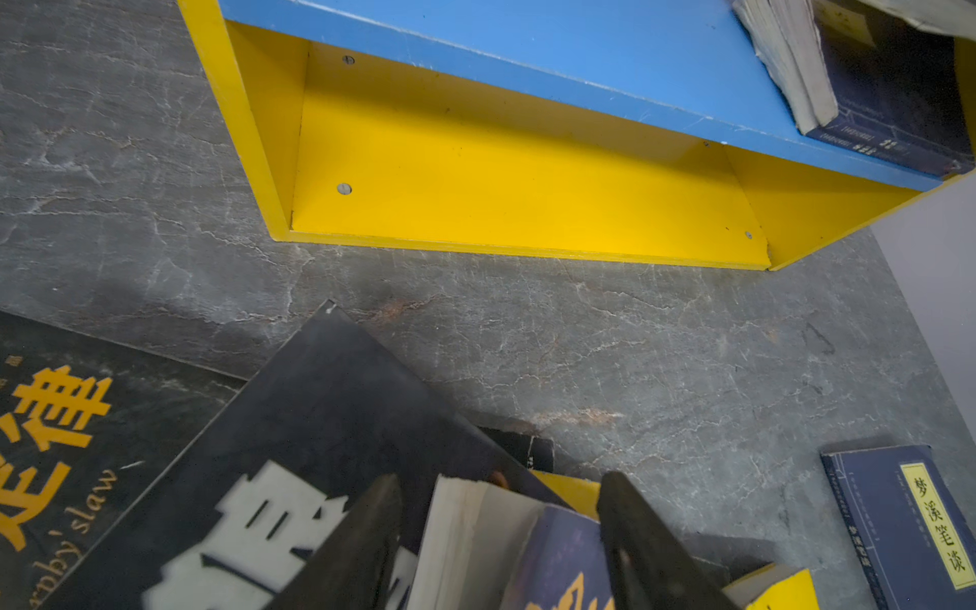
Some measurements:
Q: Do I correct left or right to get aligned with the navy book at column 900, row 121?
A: Confirmed: right.
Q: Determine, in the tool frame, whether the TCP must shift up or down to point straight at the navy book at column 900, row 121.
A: It's up in the gripper's frame.
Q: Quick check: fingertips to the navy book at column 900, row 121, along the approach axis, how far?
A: 19.7 centimetres in the pointing direction.
